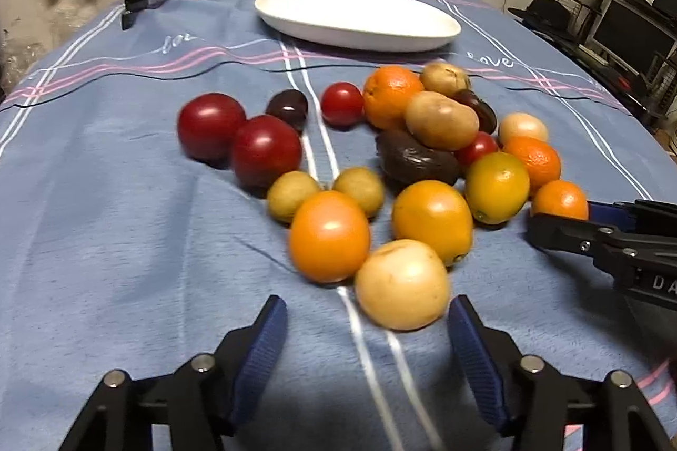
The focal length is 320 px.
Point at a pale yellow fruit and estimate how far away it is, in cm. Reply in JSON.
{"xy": [400, 285], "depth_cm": 11.5}
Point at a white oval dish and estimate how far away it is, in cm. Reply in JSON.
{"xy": [356, 36], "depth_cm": 26.6}
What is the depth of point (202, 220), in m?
0.143
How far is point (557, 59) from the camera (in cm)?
45.2
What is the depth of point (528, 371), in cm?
6.9
